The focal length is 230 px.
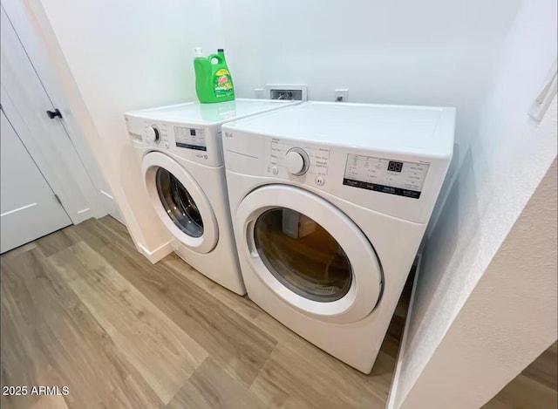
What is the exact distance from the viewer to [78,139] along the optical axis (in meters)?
1.53

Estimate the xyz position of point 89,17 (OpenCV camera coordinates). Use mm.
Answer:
(-754, -745, 906)

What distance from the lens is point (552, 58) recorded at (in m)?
0.36

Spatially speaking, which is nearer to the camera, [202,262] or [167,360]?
[167,360]

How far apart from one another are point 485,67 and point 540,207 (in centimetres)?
78

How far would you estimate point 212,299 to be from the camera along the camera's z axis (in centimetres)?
119

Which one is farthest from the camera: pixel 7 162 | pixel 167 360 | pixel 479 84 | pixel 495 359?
pixel 7 162

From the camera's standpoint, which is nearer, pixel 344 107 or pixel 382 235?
pixel 382 235

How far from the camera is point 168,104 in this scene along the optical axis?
1241 mm

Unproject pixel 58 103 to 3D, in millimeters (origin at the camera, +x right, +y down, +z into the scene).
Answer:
(-1394, -641, 1443)

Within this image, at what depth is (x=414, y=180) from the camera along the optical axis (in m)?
0.44

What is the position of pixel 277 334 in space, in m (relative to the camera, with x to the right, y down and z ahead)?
(-0.01, 0.59, 1.03)

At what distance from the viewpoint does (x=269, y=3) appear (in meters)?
1.09

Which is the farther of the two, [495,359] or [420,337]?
[420,337]

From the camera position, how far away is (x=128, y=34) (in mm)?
1016

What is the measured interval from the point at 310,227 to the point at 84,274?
148 centimetres

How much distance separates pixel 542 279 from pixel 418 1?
95 centimetres

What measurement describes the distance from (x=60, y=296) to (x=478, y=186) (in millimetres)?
1923

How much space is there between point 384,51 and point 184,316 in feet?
4.83

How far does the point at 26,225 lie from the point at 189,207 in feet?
4.58

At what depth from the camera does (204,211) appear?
2.98ft

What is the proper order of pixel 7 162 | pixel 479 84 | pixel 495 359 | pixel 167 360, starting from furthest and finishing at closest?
pixel 7 162 > pixel 167 360 > pixel 479 84 > pixel 495 359

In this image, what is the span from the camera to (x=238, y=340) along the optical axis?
1.01 metres
